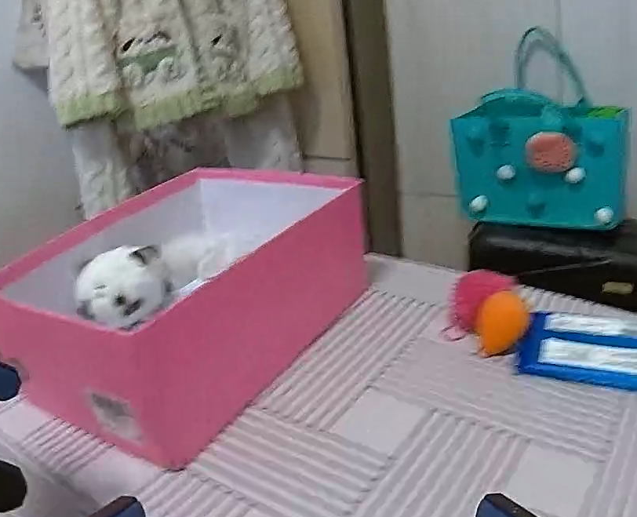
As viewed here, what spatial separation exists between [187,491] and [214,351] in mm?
94

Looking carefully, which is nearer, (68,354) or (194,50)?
(68,354)

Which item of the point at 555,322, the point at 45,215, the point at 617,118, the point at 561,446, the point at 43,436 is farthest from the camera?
the point at 45,215

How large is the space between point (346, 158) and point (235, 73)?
0.368 metres

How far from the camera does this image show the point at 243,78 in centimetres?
129.8

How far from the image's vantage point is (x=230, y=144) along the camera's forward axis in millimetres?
1474

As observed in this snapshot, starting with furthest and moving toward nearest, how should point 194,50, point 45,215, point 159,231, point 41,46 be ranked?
point 45,215 → point 41,46 → point 194,50 → point 159,231

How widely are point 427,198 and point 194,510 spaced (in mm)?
1051

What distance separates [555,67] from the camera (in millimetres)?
1044

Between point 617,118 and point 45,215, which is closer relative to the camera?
point 617,118

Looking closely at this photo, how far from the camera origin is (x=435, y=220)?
1.299m

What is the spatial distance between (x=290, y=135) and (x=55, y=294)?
1.071 meters

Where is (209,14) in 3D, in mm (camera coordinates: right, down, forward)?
(-233, -548, 1204)

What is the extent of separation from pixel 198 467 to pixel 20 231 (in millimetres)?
1497

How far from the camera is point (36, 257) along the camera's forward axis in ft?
1.551

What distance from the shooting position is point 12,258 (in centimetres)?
159.0

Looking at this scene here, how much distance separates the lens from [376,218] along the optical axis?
157.3 centimetres

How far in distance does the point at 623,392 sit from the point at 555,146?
0.615m

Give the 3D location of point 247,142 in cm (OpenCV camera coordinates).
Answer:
(-17.6, -29.7, 145.9)

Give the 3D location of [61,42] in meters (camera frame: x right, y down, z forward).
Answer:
(-0.482, -0.437, 1.002)

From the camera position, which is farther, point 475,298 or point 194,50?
point 194,50

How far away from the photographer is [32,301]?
1.547ft

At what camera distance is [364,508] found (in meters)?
0.324
